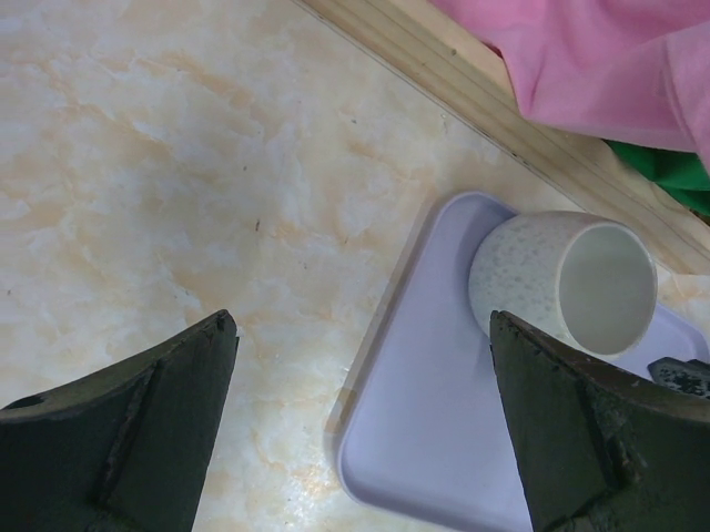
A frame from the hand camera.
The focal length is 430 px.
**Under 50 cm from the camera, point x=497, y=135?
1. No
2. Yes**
2. Yes

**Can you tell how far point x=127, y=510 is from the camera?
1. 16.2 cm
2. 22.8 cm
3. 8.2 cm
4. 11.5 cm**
3. 8.2 cm

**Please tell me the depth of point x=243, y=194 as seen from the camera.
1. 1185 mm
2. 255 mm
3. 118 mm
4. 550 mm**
2. 255 mm

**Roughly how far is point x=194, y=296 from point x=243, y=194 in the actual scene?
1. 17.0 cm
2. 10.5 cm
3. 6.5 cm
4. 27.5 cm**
3. 6.5 cm

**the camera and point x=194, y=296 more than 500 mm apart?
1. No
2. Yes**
1. No

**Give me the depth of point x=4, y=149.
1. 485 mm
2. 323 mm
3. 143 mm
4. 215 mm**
4. 215 mm

